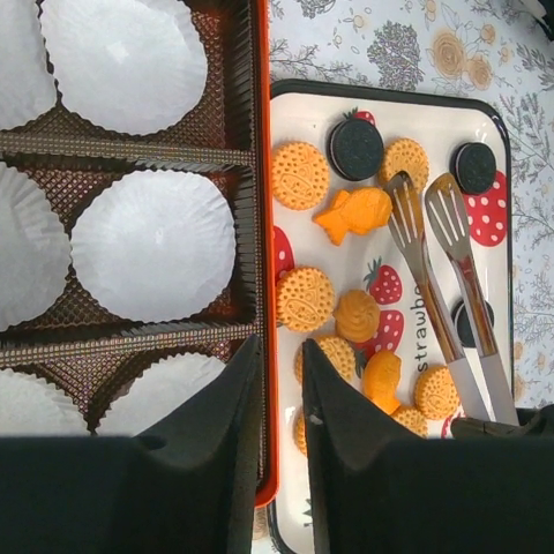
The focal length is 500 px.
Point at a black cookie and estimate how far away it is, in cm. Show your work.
Location: (354, 144)
Edges: (355, 119), (355, 180)
Size in pixels = 180 − 119 = 61 px
Real size ≈ 4.6 cm
Depth = focal length × real size / size in pixels = 500 × 4.6 / 61 = 37.7 cm
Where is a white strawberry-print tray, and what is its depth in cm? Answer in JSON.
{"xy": [446, 121], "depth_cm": 42.5}
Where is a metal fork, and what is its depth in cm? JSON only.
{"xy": [442, 196], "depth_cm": 38.9}
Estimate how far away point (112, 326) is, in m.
0.290
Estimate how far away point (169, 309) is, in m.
0.310
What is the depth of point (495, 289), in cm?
47.2
